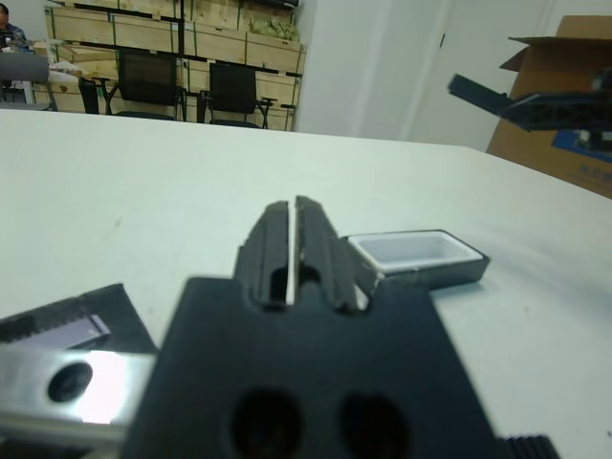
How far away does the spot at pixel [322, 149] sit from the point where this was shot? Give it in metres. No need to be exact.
Roughly 0.6 metres.

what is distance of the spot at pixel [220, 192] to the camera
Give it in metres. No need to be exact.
I'd estimate 0.3 metres.

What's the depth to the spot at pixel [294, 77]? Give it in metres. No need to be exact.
Close to 2.2 metres.

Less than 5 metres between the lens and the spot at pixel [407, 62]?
Yes.

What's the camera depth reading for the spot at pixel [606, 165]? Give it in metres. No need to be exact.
Approximately 1.3 metres.

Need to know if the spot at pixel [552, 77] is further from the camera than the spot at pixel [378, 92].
No.

